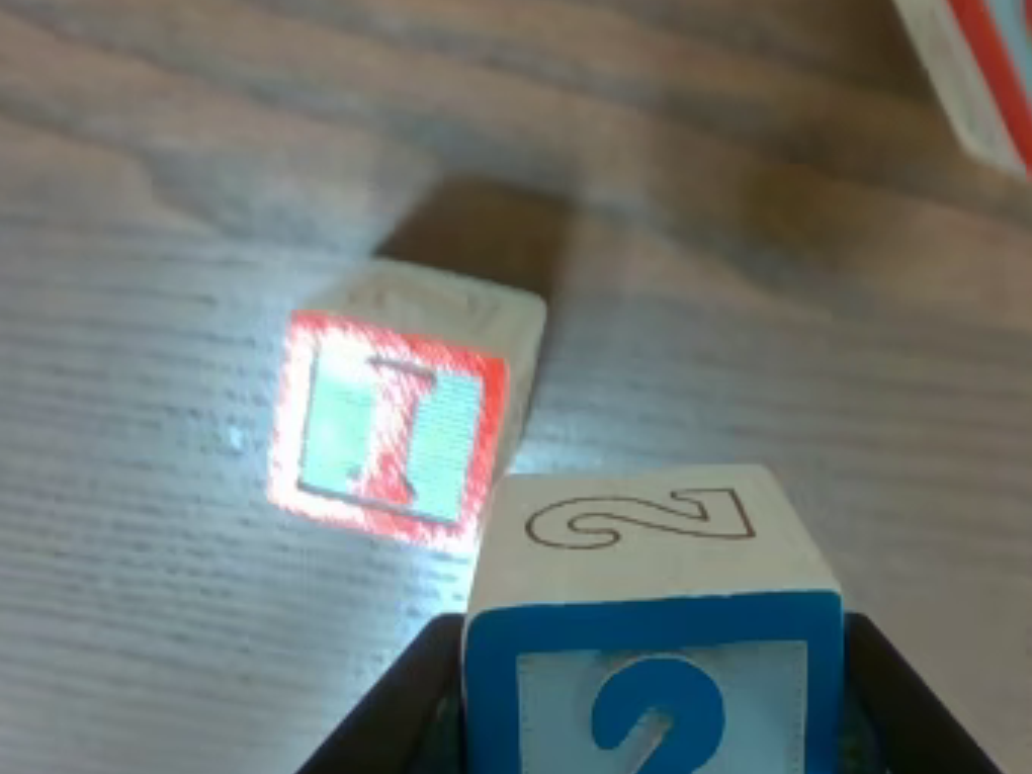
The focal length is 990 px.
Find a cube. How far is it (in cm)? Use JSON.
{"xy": [654, 638], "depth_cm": 7.6}
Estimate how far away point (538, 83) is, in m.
0.147
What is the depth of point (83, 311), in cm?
16.1
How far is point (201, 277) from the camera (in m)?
0.158
